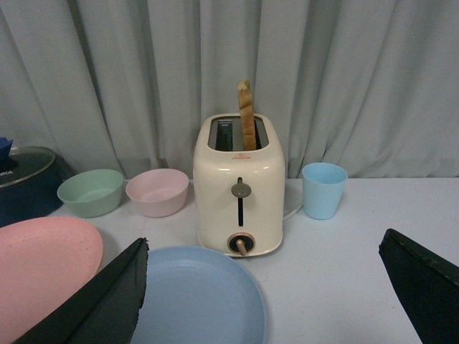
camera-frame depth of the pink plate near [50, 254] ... 432mm
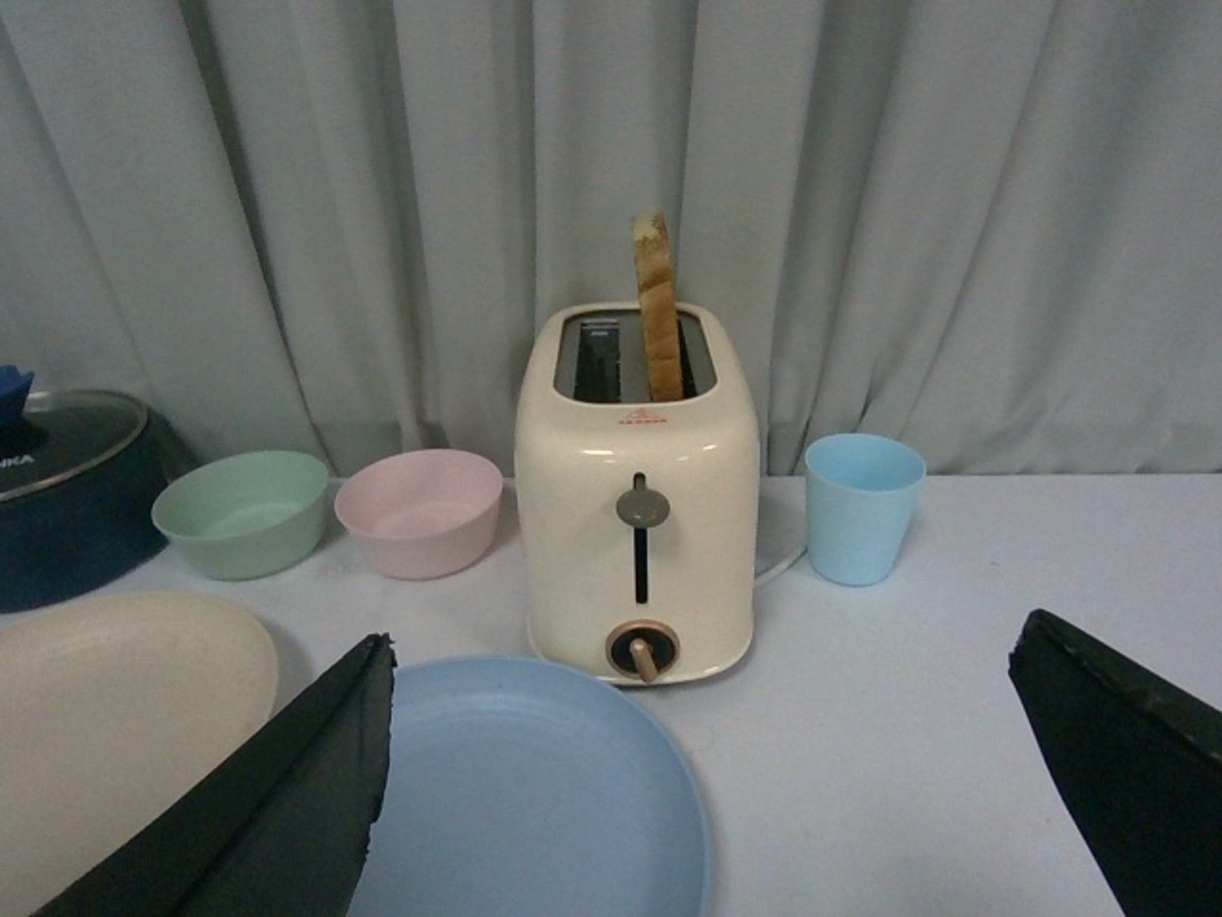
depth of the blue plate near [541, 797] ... 365mm
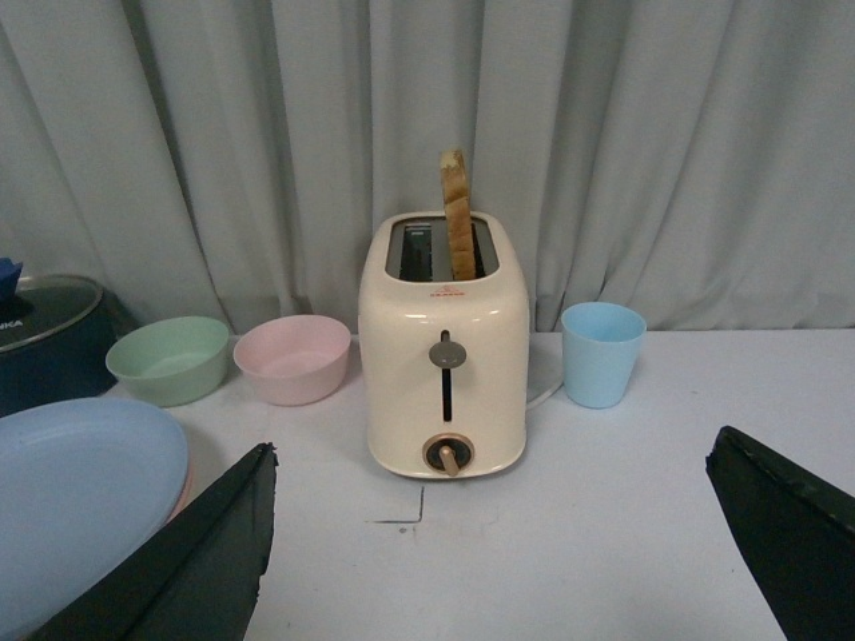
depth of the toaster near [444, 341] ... 346mm
